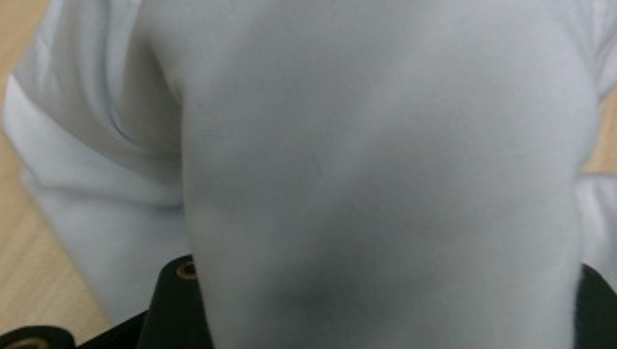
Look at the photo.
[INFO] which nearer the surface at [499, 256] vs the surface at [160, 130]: surface at [499, 256]
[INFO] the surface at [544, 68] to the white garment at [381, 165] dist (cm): 2.3
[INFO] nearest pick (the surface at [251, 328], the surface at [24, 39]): surface at [251, 328]
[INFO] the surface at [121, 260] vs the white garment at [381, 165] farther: surface at [121, 260]
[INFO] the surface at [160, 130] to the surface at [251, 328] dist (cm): 5.2
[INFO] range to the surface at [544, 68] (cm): 5.1
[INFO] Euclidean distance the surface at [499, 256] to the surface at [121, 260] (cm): 9.8
